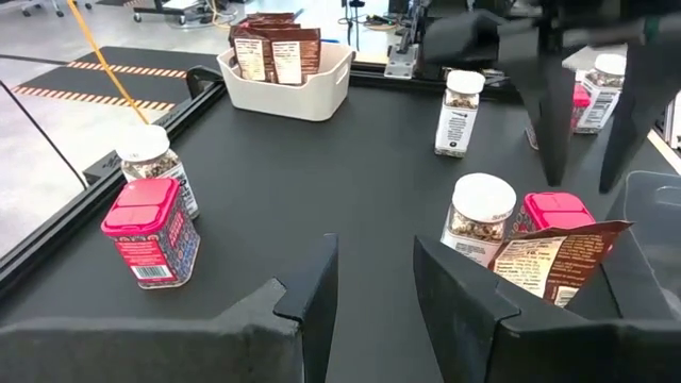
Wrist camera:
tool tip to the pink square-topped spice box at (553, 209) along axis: 16.6 cm
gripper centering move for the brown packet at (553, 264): right 14.1 cm and down 7.5 cm
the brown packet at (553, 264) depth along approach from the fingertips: 11.8 cm
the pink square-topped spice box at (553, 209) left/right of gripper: right
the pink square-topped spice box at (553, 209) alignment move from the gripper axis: right 16.3 cm and down 5.2 cm
